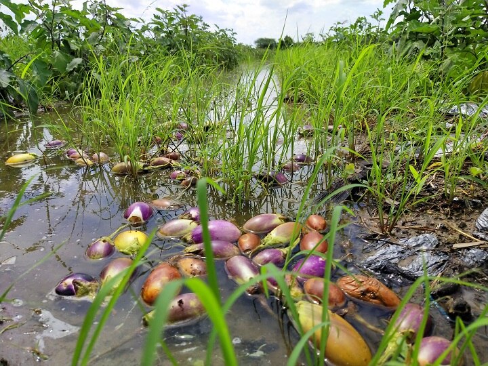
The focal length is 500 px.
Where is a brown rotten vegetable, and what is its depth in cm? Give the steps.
Location: (368, 290)
Edge pixels: (338, 279), (399, 301)
Span in the image = √((399 - 338)² + (301 - 279)²) = 65 px
Real span ≈ 9.9 cm
Depth = focal length · real span / span in the image = 500 · 9.9 / 65 = 76.2 cm
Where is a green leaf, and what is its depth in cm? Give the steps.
Location: (28, 95)
Edge pixels: (22, 80), (36, 112)
Span in the image = √((36 - 22)² + (112 - 80)²) = 35 px
Real span ≈ 11.3 cm
Depth = focal length · real span / span in the image = 500 · 11.3 / 35 = 161.4 cm
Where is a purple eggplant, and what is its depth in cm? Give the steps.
Location: (181, 311)
Edge pixels: (142, 322), (202, 304)
Span in the image = √((202 - 142)² + (322 - 304)²) = 63 px
Real span ≈ 9.1 cm
Depth = focal length · real span / span in the image = 500 · 9.1 / 63 = 72.2 cm
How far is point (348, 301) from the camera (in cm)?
76.2
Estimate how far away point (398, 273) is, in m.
0.82
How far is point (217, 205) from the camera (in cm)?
109.8
